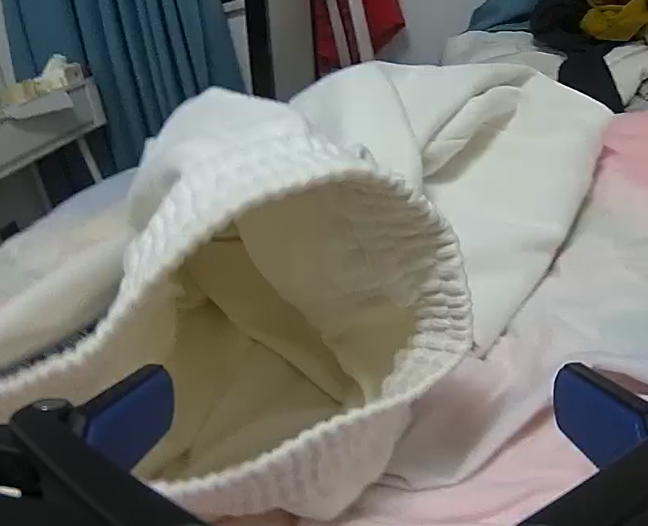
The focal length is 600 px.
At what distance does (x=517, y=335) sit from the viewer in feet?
1.07

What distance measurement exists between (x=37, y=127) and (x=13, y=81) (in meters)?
0.57

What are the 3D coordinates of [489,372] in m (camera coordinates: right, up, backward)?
(0.086, -0.058, -0.305)

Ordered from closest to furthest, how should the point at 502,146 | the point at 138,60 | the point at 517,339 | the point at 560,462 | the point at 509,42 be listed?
the point at 560,462
the point at 517,339
the point at 502,146
the point at 509,42
the point at 138,60

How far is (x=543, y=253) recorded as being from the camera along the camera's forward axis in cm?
38.2

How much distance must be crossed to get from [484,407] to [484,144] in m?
0.23

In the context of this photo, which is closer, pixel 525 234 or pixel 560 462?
pixel 560 462

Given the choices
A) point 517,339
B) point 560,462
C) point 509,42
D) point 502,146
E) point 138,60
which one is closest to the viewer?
point 560,462

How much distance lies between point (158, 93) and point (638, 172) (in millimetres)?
1680

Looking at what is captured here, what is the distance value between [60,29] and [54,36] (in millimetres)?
35

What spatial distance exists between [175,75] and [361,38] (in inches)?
25.79

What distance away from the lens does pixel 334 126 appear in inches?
15.74

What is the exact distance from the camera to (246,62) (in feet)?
6.01

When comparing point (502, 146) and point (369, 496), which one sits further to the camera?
point (502, 146)

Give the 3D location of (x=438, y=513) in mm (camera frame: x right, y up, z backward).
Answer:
(45, -103, -228)

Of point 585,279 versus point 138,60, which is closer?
point 585,279

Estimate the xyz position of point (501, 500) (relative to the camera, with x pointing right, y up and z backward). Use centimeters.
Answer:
(7.2, -9.9, -22.7)

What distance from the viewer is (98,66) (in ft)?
6.09

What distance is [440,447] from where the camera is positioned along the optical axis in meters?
0.26

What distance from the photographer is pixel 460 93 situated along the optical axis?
419 mm

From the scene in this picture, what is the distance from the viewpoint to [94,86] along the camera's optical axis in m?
1.88

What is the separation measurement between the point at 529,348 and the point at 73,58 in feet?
6.53

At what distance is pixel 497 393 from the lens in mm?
289
